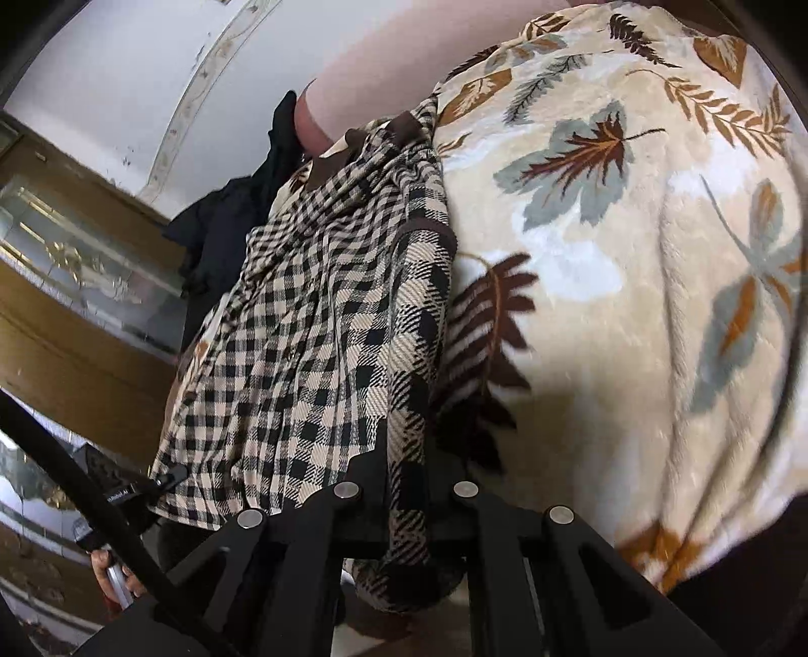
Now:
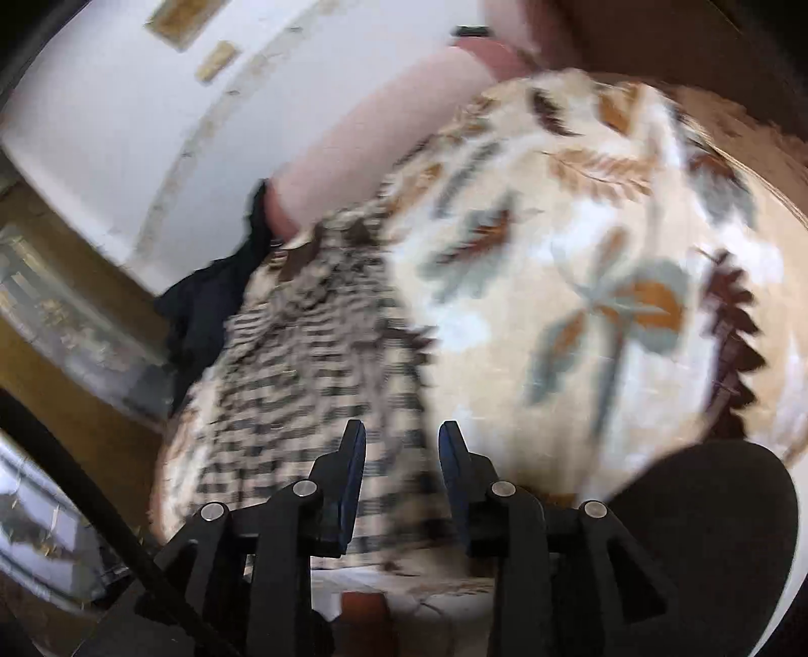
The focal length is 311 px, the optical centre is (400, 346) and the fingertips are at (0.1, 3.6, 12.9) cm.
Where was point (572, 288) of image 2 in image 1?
[736, 243]
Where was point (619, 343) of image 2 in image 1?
[796, 343]
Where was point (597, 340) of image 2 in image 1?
[775, 330]
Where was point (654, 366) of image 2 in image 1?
out of view
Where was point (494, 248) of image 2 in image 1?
[605, 165]
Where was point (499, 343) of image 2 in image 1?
[645, 301]
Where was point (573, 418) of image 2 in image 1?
[745, 444]
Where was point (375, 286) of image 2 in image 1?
[433, 190]
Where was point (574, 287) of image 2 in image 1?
[738, 243]
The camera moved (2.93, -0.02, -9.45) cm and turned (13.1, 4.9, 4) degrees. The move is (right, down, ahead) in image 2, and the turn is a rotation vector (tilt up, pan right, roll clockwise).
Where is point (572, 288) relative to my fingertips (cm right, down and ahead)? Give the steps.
Match in image 1: (736, 243)
Lens distortion: too large to triangulate
Depth ≈ 19.1 cm
Right of the camera ≈ 12.1 cm
Down from the camera ≈ -4.1 cm
Offset = (right, down, depth) − fingertips = (12.1, -4.1, 19.1) − (0.1, 3.6, 12.9) = (12.0, -7.7, 6.2) cm
Between the fingers? no
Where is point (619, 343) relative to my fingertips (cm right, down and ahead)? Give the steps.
Match in image 1: (796, 343)
Lens distortion: too large to triangulate
Depth ≈ 14.8 cm
Right of the camera ≈ 12.8 cm
Down from the camera ≈ -0.2 cm
Offset = (right, down, depth) − fingertips = (12.8, -0.2, 14.8) − (0.1, 3.6, 12.9) = (12.7, -3.8, 1.9) cm
Between the fingers? no
